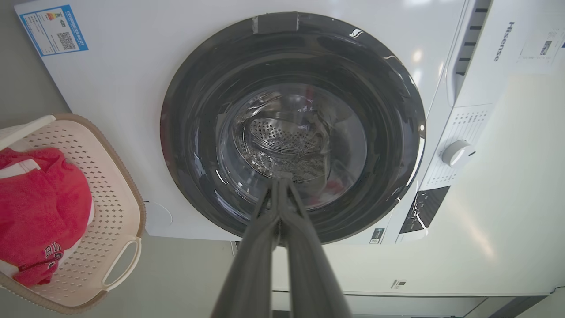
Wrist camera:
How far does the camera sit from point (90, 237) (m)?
0.404 m.

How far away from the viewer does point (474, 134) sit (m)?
0.390 m.

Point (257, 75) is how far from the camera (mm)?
342 mm.

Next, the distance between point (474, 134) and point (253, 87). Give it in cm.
41.8 cm.

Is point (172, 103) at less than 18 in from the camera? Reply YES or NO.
YES.

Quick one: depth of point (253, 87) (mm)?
358 mm.

